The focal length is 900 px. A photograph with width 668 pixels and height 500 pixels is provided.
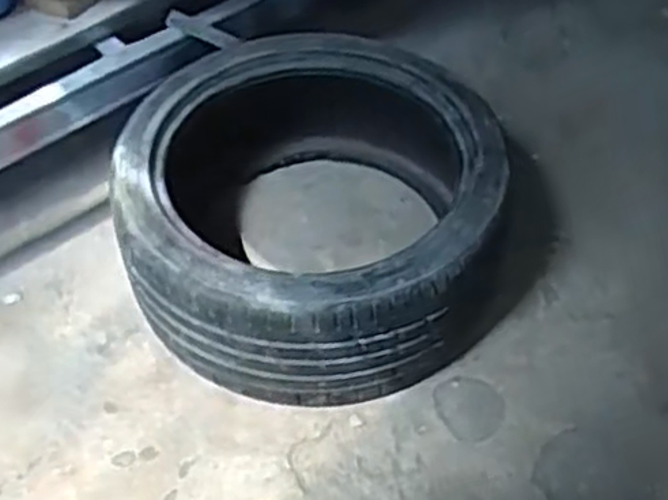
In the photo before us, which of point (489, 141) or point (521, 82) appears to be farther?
point (521, 82)

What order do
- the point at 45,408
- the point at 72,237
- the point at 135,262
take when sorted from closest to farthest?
1. the point at 135,262
2. the point at 45,408
3. the point at 72,237

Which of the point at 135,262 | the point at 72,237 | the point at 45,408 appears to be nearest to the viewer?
the point at 135,262

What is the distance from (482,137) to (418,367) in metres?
0.359

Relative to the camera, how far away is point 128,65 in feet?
4.778

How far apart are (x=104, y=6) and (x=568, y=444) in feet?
3.238

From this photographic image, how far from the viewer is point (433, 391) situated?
138.3cm

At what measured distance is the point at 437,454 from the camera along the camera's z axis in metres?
1.332

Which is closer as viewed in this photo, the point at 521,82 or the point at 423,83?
the point at 423,83

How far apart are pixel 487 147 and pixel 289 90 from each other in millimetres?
331

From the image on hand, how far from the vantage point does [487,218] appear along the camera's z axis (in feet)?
4.073

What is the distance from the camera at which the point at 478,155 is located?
1360 millimetres

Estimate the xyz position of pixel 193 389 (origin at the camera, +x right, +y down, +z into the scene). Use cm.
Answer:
(-21.6, 21.5, 140.2)

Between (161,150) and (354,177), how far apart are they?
1.337ft

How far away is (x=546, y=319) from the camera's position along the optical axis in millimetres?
1432

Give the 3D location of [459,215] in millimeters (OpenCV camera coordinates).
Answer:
(177, -49, 1275)

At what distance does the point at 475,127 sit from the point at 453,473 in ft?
1.696

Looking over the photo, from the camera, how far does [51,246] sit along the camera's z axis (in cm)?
168.0

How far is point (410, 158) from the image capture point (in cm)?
170.5

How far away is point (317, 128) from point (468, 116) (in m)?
0.313

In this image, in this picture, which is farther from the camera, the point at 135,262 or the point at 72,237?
the point at 72,237

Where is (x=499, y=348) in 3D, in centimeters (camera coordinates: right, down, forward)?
(25.8, 15.4, 139.9)

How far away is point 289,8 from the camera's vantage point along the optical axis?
1.536 m
